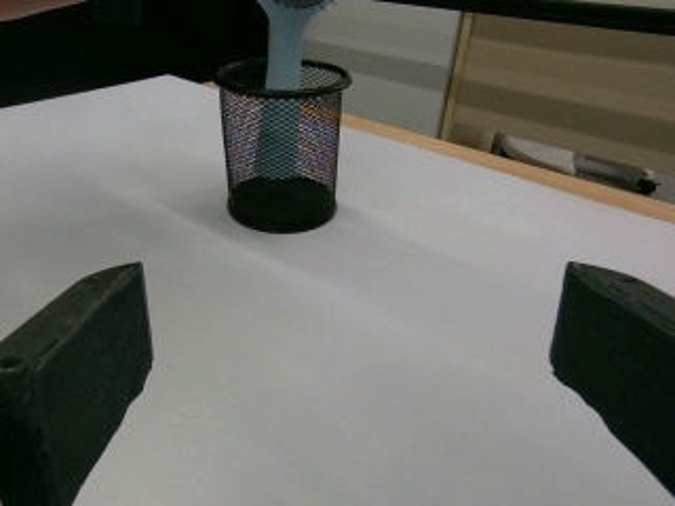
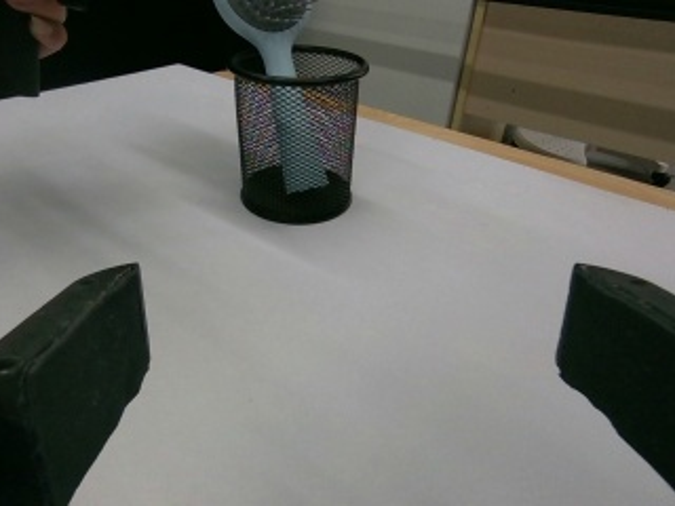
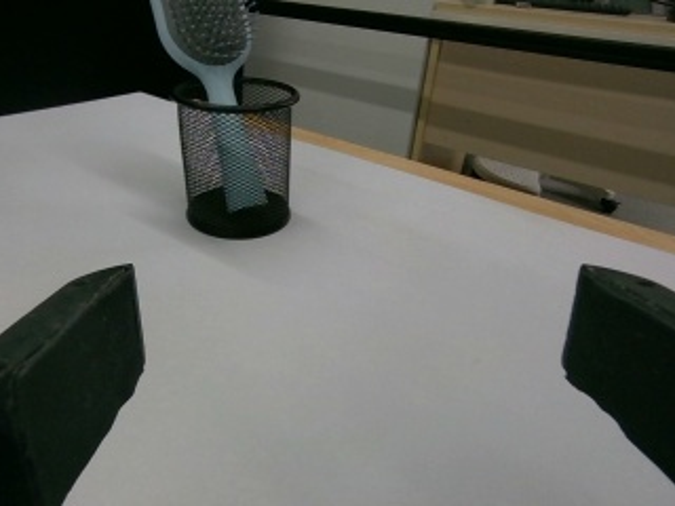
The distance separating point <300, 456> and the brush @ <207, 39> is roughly 11 inches.
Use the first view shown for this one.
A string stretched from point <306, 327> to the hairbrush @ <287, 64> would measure 7 inches.
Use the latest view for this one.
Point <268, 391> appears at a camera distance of 9 inches.
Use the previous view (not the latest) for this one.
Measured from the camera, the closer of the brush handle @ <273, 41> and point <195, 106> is the brush handle @ <273, 41>.
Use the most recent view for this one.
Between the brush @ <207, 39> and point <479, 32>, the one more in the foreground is the brush @ <207, 39>.
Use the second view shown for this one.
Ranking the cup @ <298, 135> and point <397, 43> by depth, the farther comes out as point <397, 43>.
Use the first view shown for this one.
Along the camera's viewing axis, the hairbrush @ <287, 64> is 12 inches out.
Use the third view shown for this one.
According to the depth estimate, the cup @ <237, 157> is 12 inches from the camera.
